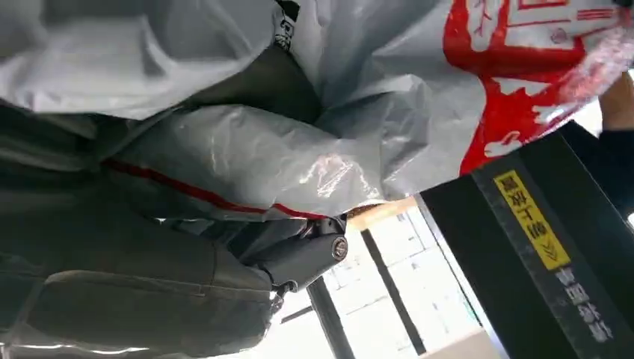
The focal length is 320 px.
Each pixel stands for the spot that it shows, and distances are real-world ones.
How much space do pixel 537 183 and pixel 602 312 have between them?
0.392ft

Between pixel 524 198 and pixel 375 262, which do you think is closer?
pixel 524 198

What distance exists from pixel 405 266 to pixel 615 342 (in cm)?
241.3

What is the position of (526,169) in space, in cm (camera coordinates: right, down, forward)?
(19.8, -1.2, 30.4)

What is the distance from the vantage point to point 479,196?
30.7cm

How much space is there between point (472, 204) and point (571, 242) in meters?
0.09

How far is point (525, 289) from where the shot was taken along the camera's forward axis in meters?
0.29

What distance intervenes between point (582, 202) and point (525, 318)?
0.382 feet

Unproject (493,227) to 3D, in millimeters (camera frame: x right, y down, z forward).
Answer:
(164, 43, 300)

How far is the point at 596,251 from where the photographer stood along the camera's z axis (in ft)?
0.92

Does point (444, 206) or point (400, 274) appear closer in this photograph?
point (444, 206)

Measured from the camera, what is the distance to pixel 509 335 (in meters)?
0.29

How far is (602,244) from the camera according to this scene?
0.28 meters

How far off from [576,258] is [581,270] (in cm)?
1.1

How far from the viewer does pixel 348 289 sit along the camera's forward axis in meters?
2.62

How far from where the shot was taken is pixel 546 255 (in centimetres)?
28.8

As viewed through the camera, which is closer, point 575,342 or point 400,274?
point 575,342

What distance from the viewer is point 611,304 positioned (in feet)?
0.90

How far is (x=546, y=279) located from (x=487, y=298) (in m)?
0.05

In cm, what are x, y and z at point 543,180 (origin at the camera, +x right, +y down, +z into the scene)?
(21.1, -0.1, 29.9)

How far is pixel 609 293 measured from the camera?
0.28 m
